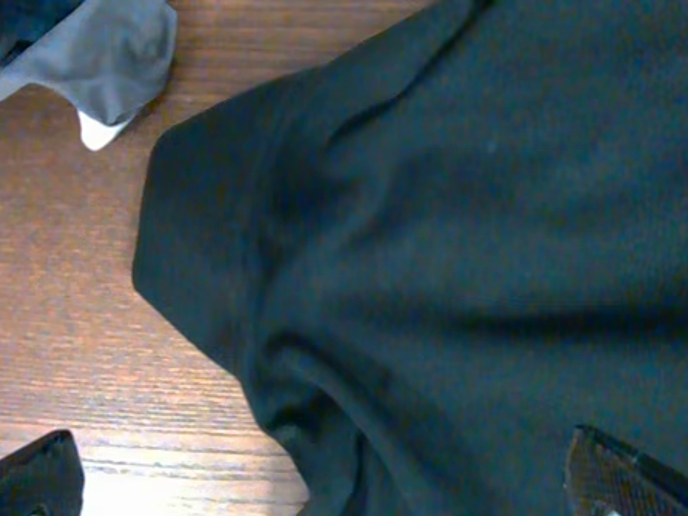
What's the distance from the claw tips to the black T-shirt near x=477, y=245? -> 13.4 centimeters
